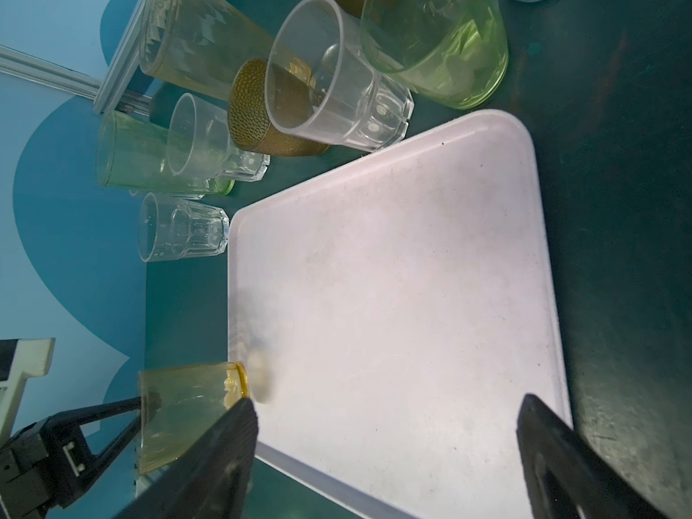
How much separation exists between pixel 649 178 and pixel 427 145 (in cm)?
13.5

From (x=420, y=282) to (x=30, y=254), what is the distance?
766mm

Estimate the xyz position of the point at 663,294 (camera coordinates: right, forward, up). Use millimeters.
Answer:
(156, 134, -16)

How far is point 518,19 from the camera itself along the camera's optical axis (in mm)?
183

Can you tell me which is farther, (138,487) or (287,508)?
(138,487)

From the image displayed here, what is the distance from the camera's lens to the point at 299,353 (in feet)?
1.088

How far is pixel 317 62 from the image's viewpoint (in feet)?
0.749

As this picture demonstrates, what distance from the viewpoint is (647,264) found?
13.8cm

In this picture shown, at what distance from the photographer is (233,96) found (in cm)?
28.4

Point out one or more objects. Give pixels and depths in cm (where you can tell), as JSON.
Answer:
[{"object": "short amber glass", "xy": [181, 411]}, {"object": "pale pink tray", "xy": [391, 295], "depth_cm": 24.9}, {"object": "short green glass", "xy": [439, 44]}]

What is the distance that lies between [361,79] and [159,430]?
0.326 metres

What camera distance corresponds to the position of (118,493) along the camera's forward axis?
27.63 inches

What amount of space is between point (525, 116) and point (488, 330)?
0.130m

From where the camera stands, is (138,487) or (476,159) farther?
(138,487)

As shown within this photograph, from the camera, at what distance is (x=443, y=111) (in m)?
0.222

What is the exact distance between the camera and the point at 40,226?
2.143 feet

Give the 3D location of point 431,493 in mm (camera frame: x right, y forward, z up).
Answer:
(63, 220, -157)

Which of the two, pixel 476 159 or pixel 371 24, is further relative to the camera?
pixel 476 159
